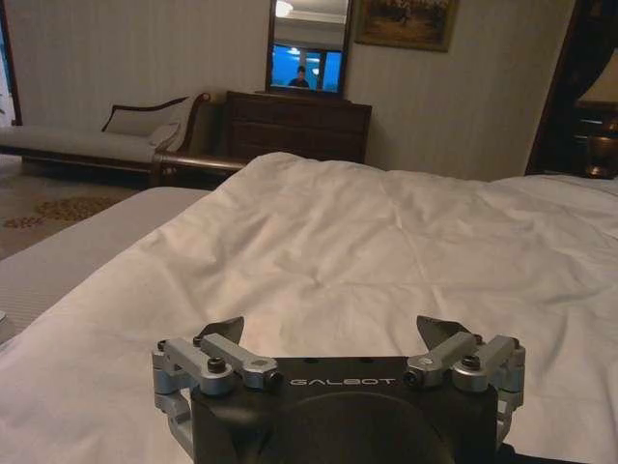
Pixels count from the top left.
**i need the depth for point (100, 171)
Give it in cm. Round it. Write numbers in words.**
three hundred forty-four centimetres

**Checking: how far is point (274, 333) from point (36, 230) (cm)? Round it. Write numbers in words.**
two hundred twenty-six centimetres

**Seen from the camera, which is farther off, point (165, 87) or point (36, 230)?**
point (165, 87)

